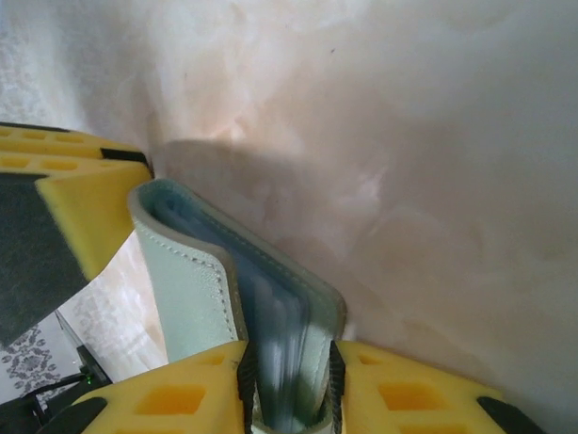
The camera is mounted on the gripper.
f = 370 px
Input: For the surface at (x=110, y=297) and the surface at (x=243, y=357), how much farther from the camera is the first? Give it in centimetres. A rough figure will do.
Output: 21 centimeters
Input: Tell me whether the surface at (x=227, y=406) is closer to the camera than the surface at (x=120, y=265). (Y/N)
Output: Y
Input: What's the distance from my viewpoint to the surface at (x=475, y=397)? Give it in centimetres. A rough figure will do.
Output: 6 centimeters
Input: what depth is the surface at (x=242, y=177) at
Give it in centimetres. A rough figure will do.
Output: 10 centimeters
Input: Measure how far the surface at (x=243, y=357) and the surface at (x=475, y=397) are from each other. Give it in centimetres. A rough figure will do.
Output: 5 centimeters
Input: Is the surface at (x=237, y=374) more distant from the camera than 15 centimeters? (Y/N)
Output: N
